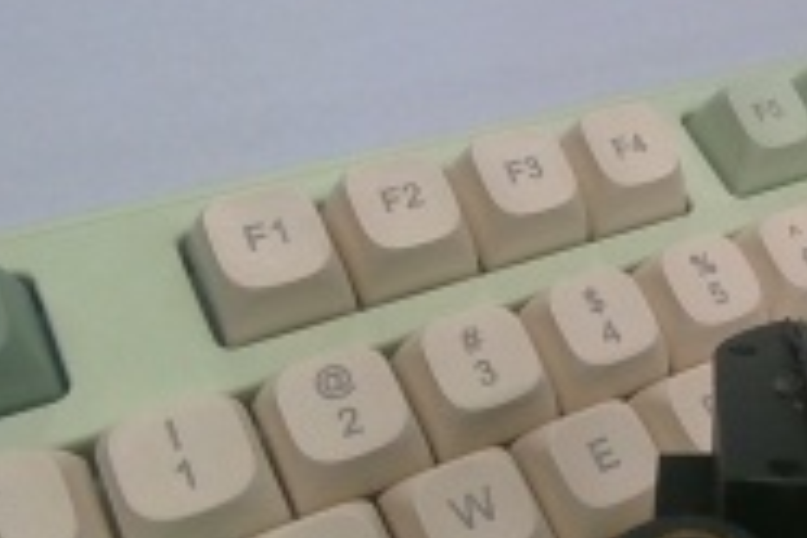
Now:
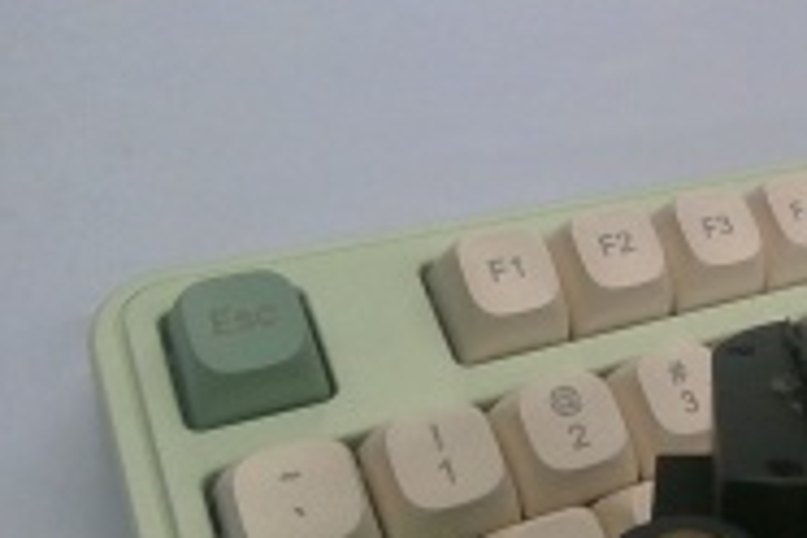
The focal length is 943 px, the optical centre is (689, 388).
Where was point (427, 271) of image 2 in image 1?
[184, 243]
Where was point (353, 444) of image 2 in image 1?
[84, 450]
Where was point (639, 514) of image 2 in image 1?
[422, 505]
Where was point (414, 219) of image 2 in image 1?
[219, 183]
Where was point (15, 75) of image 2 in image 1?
out of view
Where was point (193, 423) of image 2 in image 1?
out of view
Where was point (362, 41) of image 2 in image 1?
out of view
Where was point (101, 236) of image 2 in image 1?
out of view
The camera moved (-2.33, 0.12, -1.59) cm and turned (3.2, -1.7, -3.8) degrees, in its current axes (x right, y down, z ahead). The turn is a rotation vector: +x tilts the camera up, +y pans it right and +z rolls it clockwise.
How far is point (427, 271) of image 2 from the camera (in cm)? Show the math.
Same point in image 1: (184, 243)
Lens distortion: small
With the camera's turn undone = (184, 243) rotated by (-3.2, 1.7, 3.8) degrees = (232, 267)
Parallax in x = 232 - 427 = -195 px
Pixels from centre = 232 - 689 = -457 px
Depth = (focal length · move right - pixels from centre · move ahead) / parallax = (943 · (-2.33) - (-457) · (-1.59)) / (-195) = (-2197.19 - 726.63) / (-195) = -2923.82 / (-195) = 15.0 cm
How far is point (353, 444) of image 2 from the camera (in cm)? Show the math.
Same point in image 1: (84, 450)
Lens distortion: small
With the camera's turn undone = (84, 450) rotated by (-3.2, 1.7, 3.8) degrees = (116, 463)
Parallax in x = 116 - 353 = -237 px
Pixels from centre = 116 - 689 = -573 px
Depth = (focal length · move right - pixels from centre · move ahead) / parallax = (943 · (-2.33) - (-573) · (-1.59)) / (-237) = (-2197.19 - 911.07) / (-237) = -3108.26 / (-237) = 13.1 cm
